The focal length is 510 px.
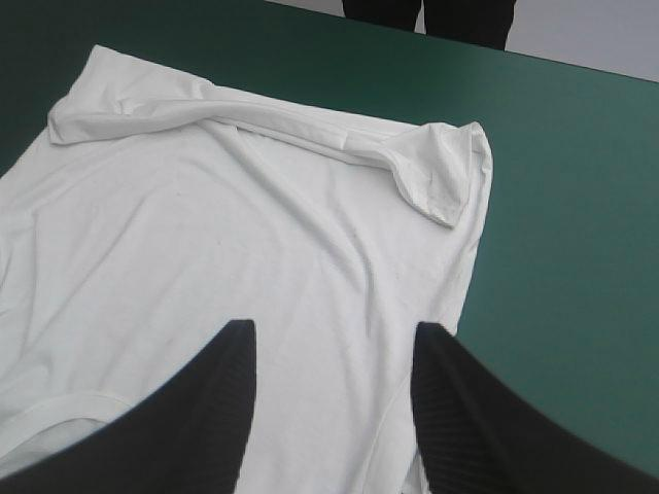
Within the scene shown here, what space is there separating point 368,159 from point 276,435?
30.3cm

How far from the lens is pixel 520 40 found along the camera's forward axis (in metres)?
1.61

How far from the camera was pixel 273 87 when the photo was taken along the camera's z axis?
64.4cm

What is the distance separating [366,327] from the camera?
0.46 metres

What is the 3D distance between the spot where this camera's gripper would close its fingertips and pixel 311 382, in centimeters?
34.4

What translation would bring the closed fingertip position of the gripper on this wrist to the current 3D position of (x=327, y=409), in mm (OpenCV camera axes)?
(-2, 127, 315)

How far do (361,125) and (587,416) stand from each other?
14.69 inches

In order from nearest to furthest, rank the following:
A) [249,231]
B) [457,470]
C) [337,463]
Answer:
[457,470]
[337,463]
[249,231]

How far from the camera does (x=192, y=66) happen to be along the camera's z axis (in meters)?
0.67

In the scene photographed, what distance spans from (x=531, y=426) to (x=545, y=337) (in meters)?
0.43

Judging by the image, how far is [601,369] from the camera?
0.45 m

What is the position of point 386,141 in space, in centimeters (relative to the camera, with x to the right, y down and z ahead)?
(6.7, -9.4, 58.5)

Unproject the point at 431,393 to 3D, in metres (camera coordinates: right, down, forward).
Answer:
(0.021, 0.034, 0.102)

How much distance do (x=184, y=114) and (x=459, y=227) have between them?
0.34 m

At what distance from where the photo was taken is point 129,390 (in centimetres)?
45.4

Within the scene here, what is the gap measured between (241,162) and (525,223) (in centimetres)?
31.6

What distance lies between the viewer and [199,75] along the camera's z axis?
0.66 meters

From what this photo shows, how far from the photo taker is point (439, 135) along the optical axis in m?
0.56

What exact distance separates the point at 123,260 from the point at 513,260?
1.289ft

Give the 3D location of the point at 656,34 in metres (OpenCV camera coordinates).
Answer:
(1.023, -0.589, 1.597)

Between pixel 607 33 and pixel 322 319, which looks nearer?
pixel 322 319

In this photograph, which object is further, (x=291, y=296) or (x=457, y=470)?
(x=291, y=296)

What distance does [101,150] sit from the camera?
1.965ft

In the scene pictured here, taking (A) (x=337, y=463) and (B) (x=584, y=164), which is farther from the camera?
(B) (x=584, y=164)

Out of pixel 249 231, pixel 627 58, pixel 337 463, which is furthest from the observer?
pixel 627 58

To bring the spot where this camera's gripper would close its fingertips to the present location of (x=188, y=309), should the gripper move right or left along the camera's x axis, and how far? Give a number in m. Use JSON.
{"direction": "left", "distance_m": 0.135}

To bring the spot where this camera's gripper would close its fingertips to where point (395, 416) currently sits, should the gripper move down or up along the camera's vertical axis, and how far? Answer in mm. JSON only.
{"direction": "down", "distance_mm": 127}
